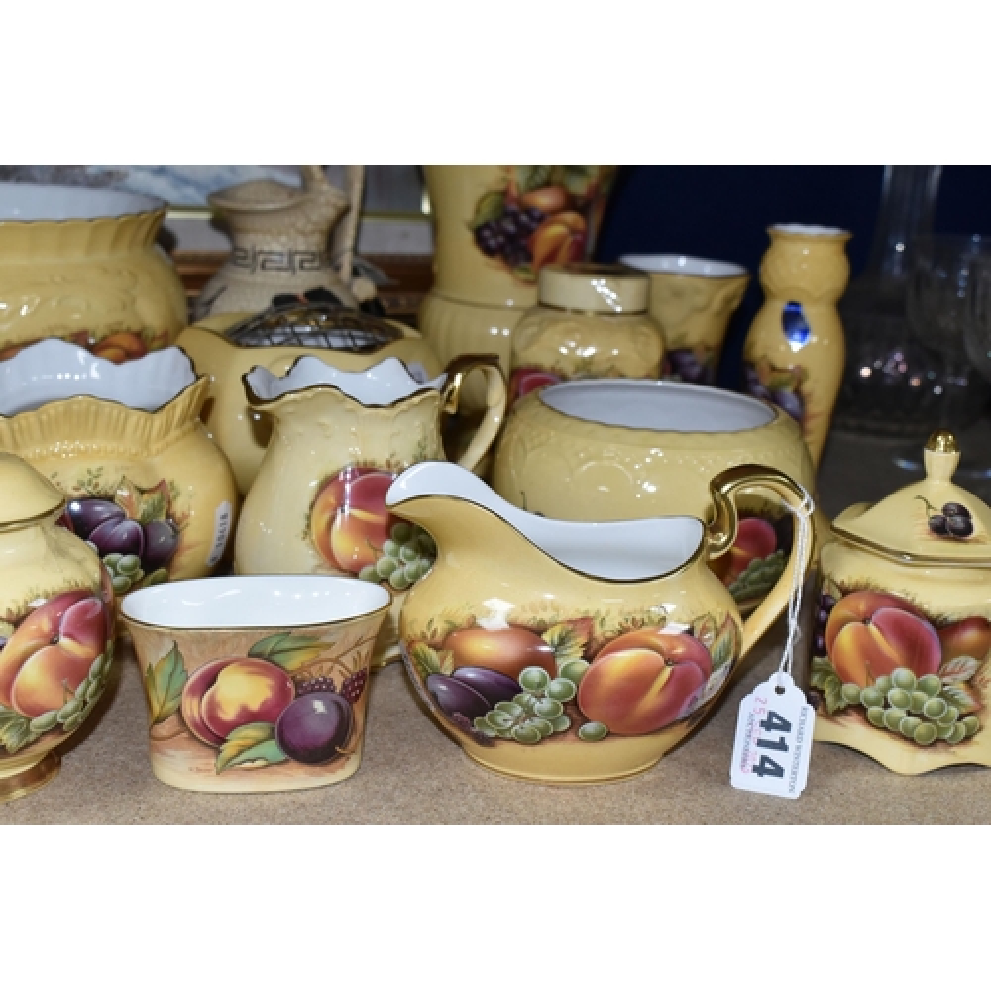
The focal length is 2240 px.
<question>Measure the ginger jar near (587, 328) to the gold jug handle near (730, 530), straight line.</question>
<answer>approx. 214mm</answer>
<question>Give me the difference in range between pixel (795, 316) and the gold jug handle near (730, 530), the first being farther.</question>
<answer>approx. 230mm</answer>
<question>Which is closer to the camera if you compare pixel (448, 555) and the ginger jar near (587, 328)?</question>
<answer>pixel (448, 555)</answer>
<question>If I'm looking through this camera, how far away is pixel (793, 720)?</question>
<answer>approx. 808mm</answer>
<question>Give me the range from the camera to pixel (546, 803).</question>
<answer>approx. 795mm</answer>
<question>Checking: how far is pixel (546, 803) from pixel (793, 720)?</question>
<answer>approx. 95mm</answer>
